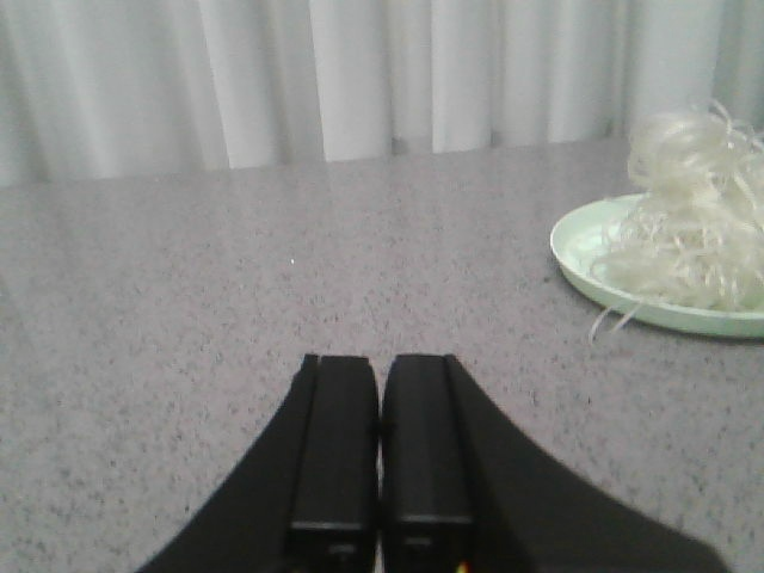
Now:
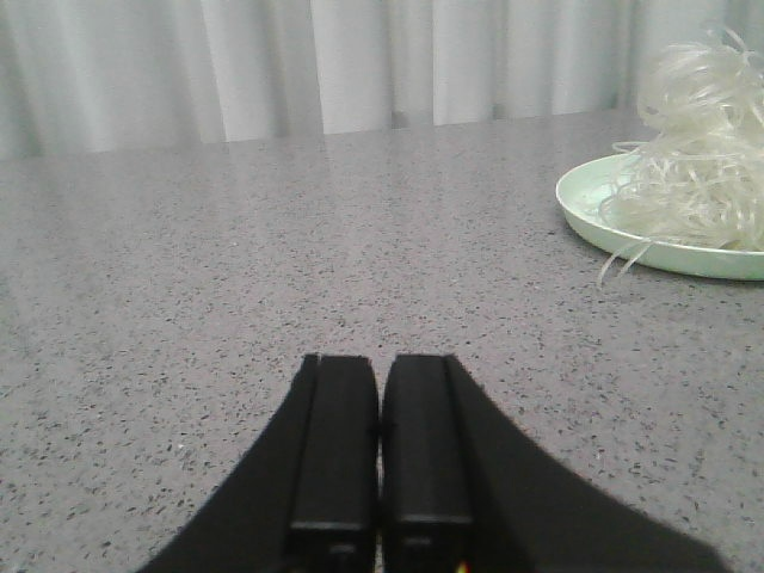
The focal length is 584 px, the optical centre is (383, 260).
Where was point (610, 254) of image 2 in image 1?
[602, 309]
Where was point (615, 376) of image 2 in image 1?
[604, 437]
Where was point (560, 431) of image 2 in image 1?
hidden
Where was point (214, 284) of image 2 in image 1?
[223, 331]
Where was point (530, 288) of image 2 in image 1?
[525, 341]
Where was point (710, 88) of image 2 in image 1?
[697, 157]
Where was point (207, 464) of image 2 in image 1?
hidden
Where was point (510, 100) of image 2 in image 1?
[506, 130]
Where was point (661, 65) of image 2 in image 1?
[651, 129]
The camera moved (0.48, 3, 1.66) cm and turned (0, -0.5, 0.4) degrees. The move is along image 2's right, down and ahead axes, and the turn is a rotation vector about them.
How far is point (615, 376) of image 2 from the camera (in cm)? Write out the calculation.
Match in image 1: (604, 437)
Lens distortion: small
Corrected for the turn = (604, 437) rotated by (0, 0.5, -0.4) degrees = (611, 436)
Shift in y = 436 - 376 = 60 px
Pixels from centre = 436 - 260 = 176 px
Depth = (focal length · move down - pixels from centre · move ahead) / shift = (584 · 3 - 176 · 1.66) / 60 = (1752 - 292.16) / 60 = 1459.84 / 60 = 24.3 cm
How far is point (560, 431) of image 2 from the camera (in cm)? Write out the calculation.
Match in image 1: hidden, so can't triangulate
Depth by eye ≈ 21.3 cm
